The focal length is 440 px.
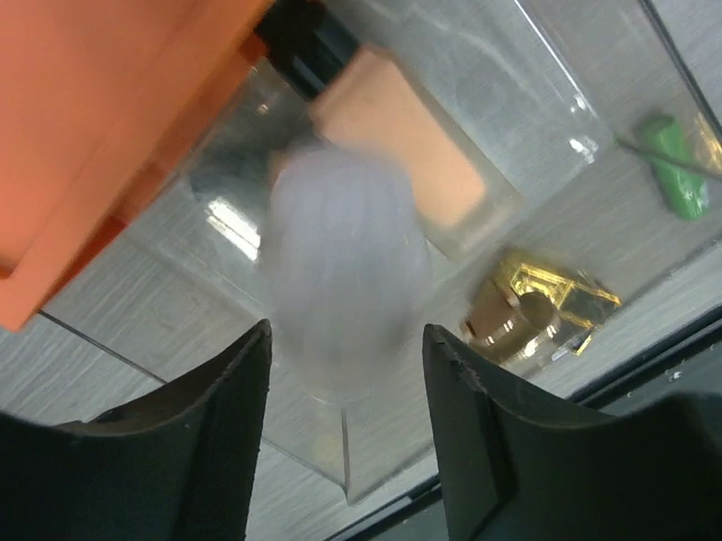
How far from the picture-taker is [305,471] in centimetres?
36.0

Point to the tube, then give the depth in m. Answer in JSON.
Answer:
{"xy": [677, 180], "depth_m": 0.250}

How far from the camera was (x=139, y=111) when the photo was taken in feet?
0.291

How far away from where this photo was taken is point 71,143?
0.093 metres

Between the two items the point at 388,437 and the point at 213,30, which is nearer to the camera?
the point at 213,30

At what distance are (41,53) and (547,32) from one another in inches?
8.60

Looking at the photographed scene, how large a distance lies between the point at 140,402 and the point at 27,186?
5.6 cm

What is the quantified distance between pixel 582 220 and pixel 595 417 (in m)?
0.229

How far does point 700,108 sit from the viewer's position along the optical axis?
0.241 metres

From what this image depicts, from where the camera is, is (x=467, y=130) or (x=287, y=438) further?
(x=287, y=438)

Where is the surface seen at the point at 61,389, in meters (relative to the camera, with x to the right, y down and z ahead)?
(-0.209, 0.081, 0.305)

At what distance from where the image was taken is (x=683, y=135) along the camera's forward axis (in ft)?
0.813

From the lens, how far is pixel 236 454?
0.329 feet

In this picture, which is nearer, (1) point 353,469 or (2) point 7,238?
(2) point 7,238

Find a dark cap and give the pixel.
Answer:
(307, 47)

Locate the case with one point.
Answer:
(530, 309)

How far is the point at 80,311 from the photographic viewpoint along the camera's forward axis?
27.6 centimetres

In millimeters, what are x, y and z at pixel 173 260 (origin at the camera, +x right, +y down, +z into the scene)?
(-113, -7, 264)

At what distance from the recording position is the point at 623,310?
0.304 m
